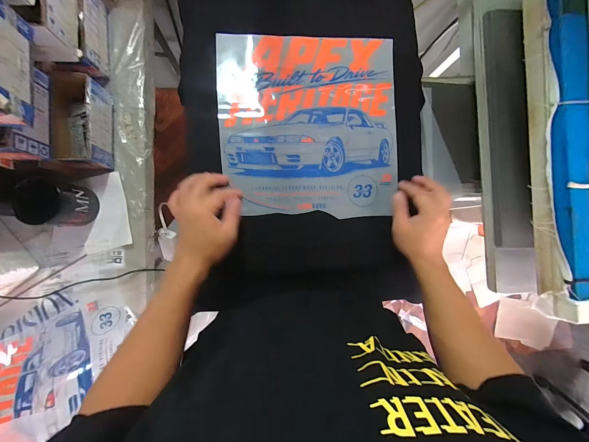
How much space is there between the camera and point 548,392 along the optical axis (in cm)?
134.3

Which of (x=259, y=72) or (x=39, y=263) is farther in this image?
(x=39, y=263)

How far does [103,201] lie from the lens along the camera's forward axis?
1.721 ft

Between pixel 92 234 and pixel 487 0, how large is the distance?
2.929ft

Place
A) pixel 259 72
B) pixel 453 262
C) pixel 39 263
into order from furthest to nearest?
pixel 453 262, pixel 39 263, pixel 259 72

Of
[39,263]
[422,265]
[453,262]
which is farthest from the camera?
[453,262]

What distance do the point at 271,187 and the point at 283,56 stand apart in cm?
22.5

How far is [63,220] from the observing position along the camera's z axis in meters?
0.463

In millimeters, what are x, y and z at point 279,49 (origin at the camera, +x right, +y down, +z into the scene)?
(-25, -293, 439)

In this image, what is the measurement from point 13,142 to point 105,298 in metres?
0.306

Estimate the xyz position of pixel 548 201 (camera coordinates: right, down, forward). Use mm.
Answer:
(368, -28, 373)

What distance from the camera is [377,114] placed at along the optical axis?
45.5 centimetres

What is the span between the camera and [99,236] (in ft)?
1.708

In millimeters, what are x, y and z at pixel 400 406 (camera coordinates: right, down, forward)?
(79, 137, 190)

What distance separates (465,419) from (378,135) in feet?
1.300

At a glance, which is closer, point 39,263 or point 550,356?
point 39,263

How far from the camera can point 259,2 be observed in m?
0.495

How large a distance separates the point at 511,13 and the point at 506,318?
150.4 centimetres

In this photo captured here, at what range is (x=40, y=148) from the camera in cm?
42.3

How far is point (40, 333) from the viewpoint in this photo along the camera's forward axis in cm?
49.1

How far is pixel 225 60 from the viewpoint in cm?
42.8

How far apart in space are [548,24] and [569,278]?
1.176 feet
